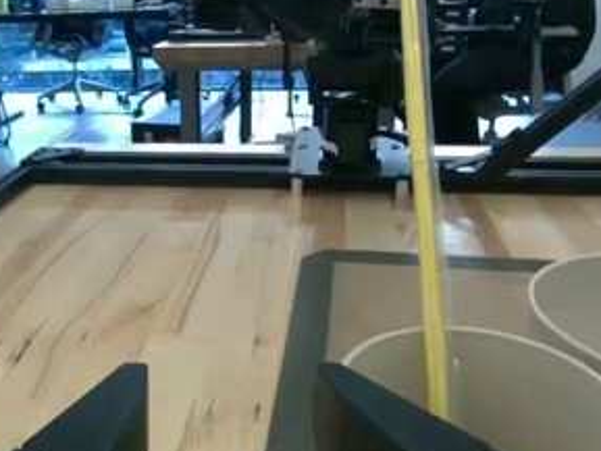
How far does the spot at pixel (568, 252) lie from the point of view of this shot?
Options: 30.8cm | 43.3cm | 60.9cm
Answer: 60.9cm
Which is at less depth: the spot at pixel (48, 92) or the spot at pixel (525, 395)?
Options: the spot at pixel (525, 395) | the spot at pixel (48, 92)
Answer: the spot at pixel (525, 395)
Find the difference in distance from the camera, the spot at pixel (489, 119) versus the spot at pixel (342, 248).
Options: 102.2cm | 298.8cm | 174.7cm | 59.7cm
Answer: 298.8cm
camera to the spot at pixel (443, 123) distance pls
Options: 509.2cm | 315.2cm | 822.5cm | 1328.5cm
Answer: 315.2cm
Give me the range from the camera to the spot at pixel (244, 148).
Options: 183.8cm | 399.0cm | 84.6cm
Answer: 84.6cm
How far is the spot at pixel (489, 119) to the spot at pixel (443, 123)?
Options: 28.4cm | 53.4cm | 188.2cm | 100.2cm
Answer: 53.4cm
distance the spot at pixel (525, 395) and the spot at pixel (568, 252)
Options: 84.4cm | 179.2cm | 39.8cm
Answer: 39.8cm
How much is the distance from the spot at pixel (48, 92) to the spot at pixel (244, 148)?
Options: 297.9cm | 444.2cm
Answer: 444.2cm
